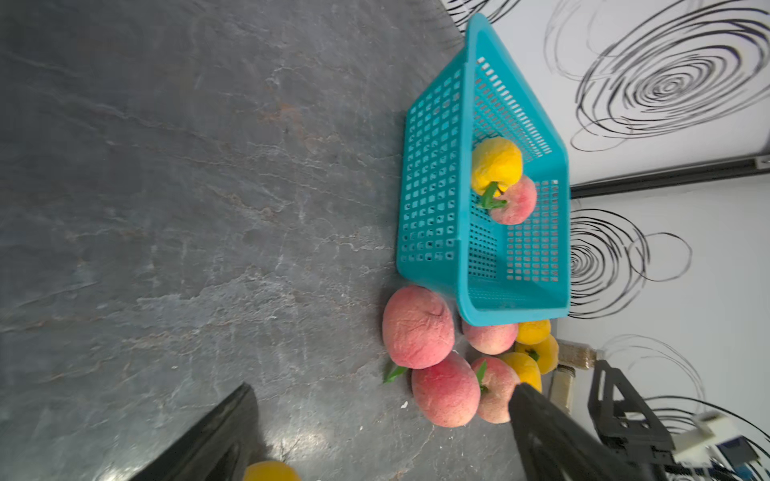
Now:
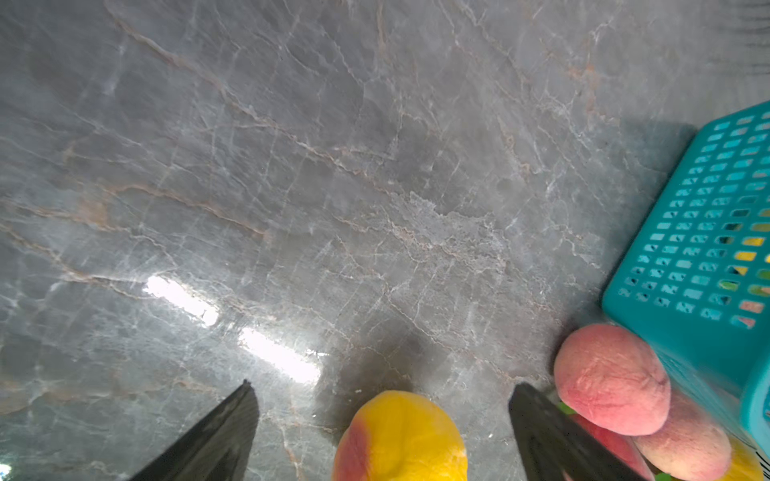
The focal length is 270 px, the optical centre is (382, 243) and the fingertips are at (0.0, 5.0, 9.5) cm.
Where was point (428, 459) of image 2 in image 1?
out of view
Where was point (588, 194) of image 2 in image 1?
[341, 201]
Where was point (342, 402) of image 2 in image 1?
out of view
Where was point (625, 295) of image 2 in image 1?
[404, 260]
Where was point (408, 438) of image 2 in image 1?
out of view
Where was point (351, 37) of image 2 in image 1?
out of view
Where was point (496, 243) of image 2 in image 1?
[273, 286]
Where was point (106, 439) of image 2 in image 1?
out of view
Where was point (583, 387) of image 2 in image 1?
[398, 349]
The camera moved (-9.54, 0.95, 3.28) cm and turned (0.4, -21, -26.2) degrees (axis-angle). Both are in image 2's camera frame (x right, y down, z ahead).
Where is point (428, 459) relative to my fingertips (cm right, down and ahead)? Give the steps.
Same point in image 1: out of view, so can't triangulate
Depth by eye ≈ 13.9 cm
Right of the camera ≈ 2.4 cm
Down from the camera ≈ 10.4 cm
From the fingertips = (right, down, depth) - fingertips = (2.4, 10.4, 13.9) - (0.0, 5.0, 9.5) = (2.4, 5.4, 4.4) cm
Between the fingers? no
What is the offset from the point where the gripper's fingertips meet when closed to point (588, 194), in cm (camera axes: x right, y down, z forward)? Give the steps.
Same point in image 1: (341, 201)
Lens distortion: small
With the camera's turn undone = (341, 201) rotated by (-0.4, 21, 26.2) degrees = (461, 211)
Disparity in x = 461 - 588 = -127 px
Pixels from centre = 461 - 382 = 79 px
Depth = (focal length · move right - pixels from centre · move ahead) / disparity = (270 · (-9.54) - 79 · 3.28) / (-127) = (-2575.8 - 259.12) / (-127) = -2834.92 / (-127) = 22.3 cm
Right of the camera ≈ 17.1 cm
Down from the camera ≈ -3.8 cm
From the fingertips = (right, down, depth) - fingertips = (17.1, -3.8, 22.3) - (0.0, 5.0, 9.5) = (17.1, -8.8, 12.8) cm
Between the fingers? no
